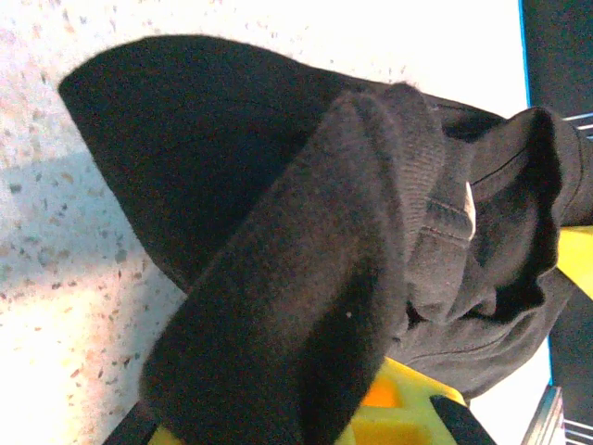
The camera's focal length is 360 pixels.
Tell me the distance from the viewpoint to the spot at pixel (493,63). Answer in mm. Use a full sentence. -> The spot at pixel (493,63) appears at a camera distance of 461 mm.
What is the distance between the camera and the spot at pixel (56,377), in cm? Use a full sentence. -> The spot at pixel (56,377) appears at a camera distance of 11.8 cm.
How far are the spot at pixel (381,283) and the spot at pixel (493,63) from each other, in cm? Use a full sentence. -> Measured point to point, the spot at pixel (381,283) and the spot at pixel (493,63) are 50.6 cm apart.
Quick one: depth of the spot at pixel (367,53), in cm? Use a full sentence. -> From the viewpoint of this photo, the spot at pixel (367,53) is 25.5 cm away.
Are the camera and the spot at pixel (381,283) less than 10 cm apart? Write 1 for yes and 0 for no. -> 1
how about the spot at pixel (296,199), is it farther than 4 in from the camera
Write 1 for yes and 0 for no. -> 0
